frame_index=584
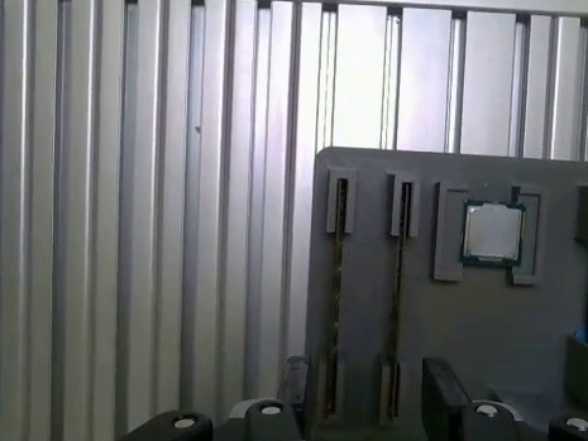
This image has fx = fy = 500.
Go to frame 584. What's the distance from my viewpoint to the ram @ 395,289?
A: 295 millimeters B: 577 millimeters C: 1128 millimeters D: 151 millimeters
A: 295 millimeters

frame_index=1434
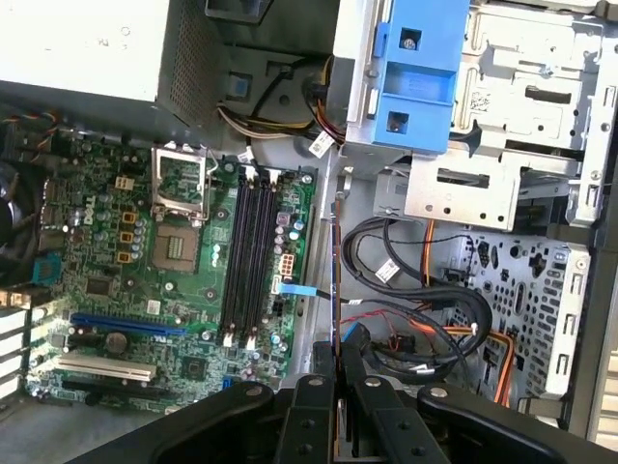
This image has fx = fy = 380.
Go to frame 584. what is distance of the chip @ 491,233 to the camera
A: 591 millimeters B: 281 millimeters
B: 281 millimeters

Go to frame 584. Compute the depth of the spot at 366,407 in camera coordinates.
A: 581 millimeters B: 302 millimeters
B: 302 millimeters

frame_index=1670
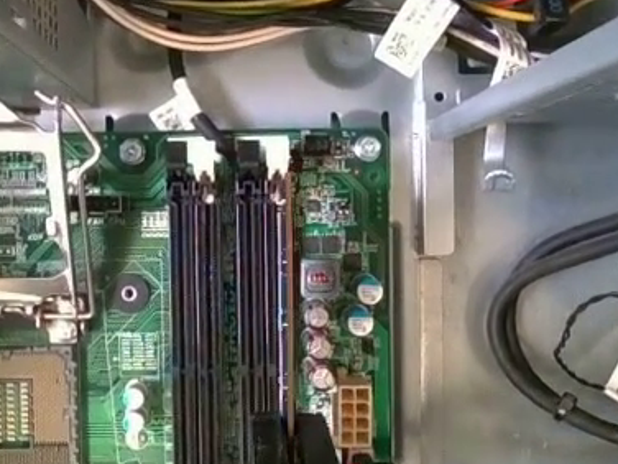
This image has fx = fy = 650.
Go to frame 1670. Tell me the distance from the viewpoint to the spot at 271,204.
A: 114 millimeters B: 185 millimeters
B: 185 millimeters

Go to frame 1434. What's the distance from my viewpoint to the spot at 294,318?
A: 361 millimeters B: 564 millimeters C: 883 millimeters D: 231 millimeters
A: 361 millimeters

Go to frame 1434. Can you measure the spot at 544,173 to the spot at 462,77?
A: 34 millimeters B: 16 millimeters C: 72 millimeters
C: 72 millimeters

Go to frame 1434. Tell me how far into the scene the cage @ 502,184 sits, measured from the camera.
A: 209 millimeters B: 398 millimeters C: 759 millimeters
A: 209 millimeters

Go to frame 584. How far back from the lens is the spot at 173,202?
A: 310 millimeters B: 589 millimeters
A: 310 millimeters

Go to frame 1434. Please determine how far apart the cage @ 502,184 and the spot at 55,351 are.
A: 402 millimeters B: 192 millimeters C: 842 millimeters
A: 402 millimeters

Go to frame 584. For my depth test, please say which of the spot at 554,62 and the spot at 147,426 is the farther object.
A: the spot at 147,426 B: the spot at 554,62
B: the spot at 554,62

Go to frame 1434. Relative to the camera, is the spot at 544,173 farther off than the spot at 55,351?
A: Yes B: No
B: No

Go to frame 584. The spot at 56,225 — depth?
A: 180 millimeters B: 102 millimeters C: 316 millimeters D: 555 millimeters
C: 316 millimeters

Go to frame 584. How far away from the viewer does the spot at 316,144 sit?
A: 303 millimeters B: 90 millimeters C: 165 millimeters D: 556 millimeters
A: 303 millimeters

